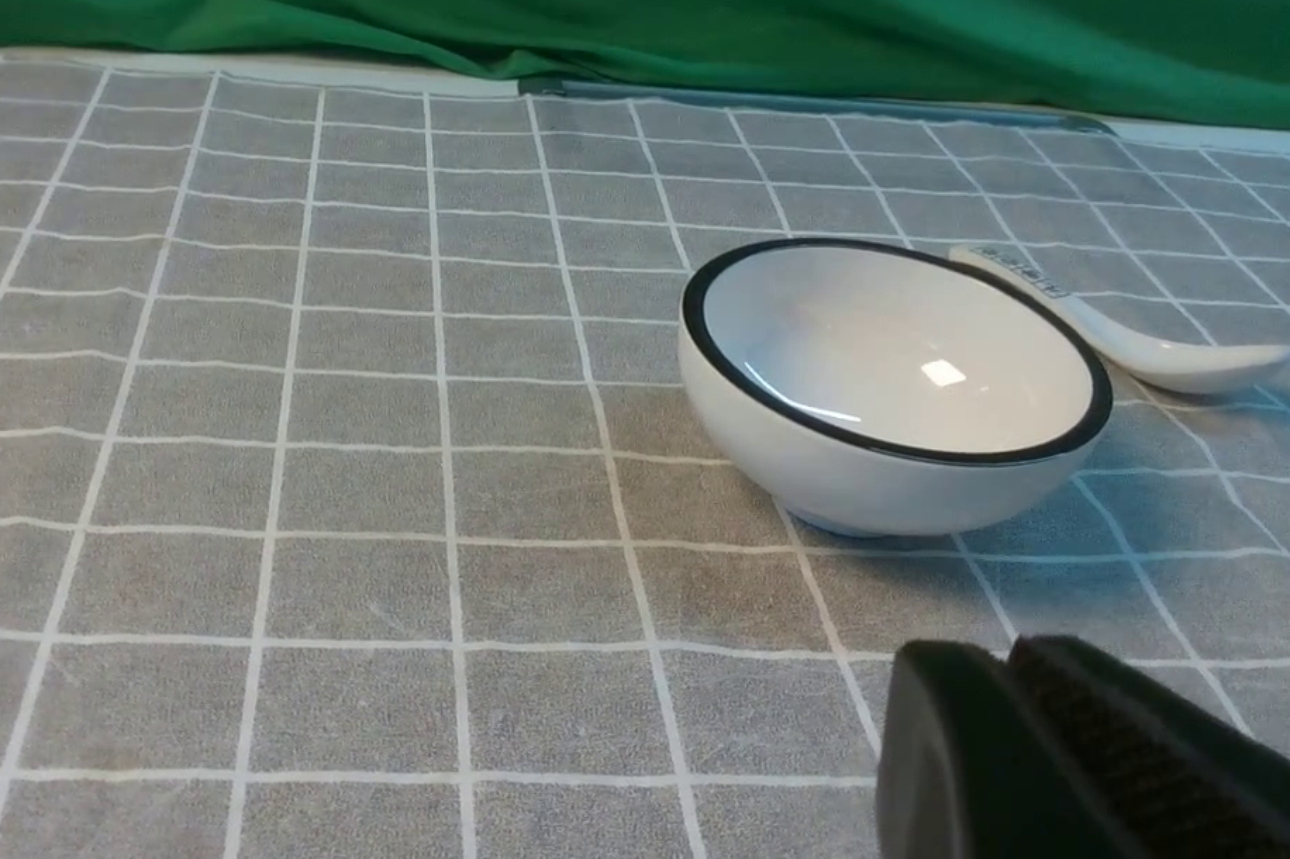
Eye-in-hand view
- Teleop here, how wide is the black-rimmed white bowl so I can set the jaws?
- 11.1 centimeters
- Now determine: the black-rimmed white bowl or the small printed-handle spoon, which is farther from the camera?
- the small printed-handle spoon
